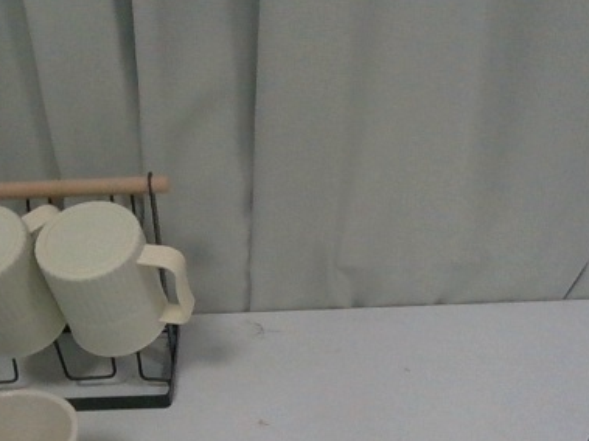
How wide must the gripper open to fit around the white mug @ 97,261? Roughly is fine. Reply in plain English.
Around 0.08 m across.
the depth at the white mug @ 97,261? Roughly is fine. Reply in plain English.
Roughly 0.42 m from the viewpoint.
